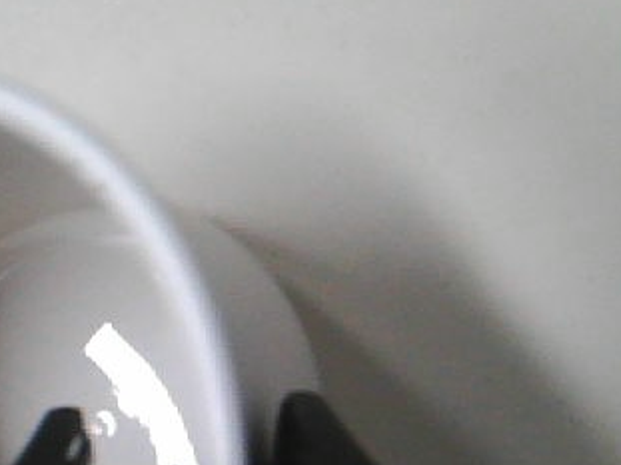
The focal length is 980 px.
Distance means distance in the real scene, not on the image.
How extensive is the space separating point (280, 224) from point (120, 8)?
6.0 centimetres

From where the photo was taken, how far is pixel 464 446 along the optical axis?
18.2 cm

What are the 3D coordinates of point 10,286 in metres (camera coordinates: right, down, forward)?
(-0.058, 0.011, 0.185)

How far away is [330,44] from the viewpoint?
19.8 cm

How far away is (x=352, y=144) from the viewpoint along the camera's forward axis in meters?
0.194

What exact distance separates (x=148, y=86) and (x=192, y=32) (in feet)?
0.048

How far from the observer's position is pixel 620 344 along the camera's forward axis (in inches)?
7.09

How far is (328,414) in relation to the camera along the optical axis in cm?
11.2

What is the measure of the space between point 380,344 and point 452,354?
1.3cm

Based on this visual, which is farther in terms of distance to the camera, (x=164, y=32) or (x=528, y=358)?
(x=164, y=32)

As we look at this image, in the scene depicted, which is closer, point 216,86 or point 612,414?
point 612,414

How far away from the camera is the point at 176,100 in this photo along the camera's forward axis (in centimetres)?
20.2

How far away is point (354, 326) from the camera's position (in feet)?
0.617

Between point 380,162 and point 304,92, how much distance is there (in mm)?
21

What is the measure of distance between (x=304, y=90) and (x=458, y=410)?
6.8cm

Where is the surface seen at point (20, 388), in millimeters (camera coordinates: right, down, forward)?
(-56, 30, 186)

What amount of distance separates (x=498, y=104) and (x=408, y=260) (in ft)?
0.110

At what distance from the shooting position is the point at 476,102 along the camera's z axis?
7.54 inches

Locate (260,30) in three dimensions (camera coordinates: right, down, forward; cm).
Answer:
(-1.0, -4.1, 20.1)

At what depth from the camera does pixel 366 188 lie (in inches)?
7.57
